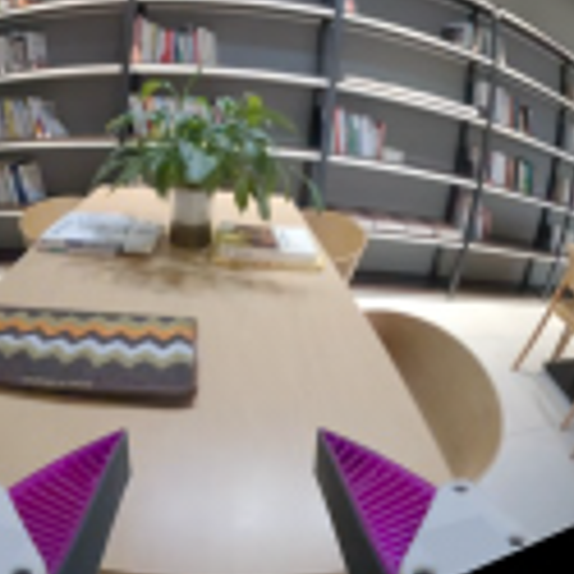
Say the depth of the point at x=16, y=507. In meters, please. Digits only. 0.08
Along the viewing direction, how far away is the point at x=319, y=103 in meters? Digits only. 2.16
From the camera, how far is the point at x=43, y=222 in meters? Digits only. 1.06
